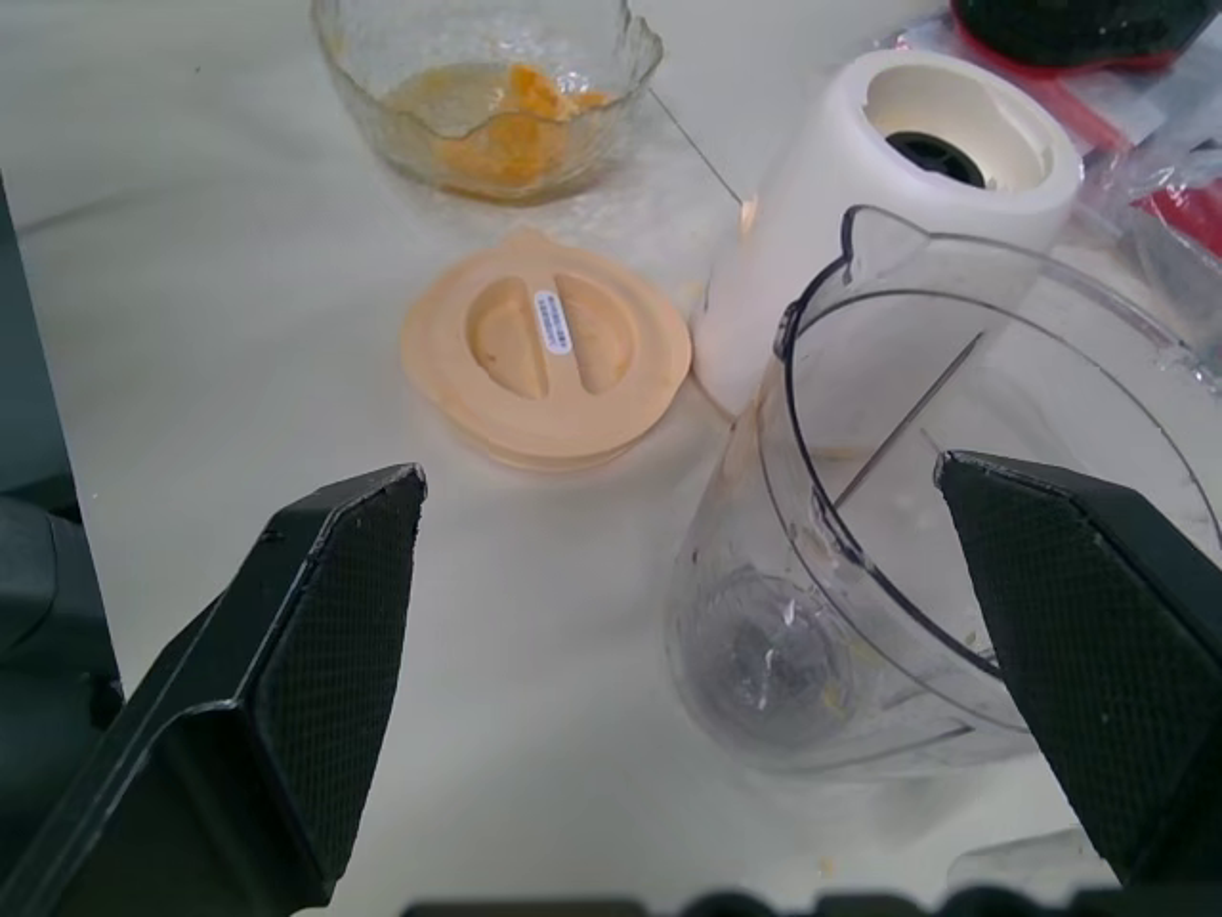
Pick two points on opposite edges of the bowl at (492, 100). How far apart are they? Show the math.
True size: about 15.1 cm
Edge pixels: (344, 100), (636, 100)
Size in the image = 636 - 344 = 292 px
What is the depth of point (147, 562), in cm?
29.4
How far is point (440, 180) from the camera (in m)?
0.411
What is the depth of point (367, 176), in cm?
41.9
